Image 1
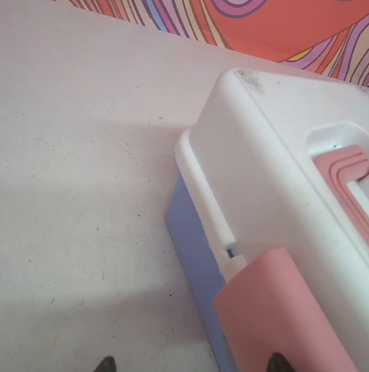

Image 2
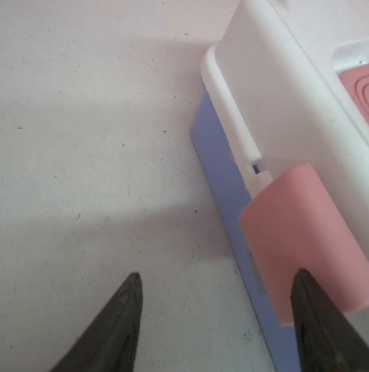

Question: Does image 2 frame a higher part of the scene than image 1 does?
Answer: no

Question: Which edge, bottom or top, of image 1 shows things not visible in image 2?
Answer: top

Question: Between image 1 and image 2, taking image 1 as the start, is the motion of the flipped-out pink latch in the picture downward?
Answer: no

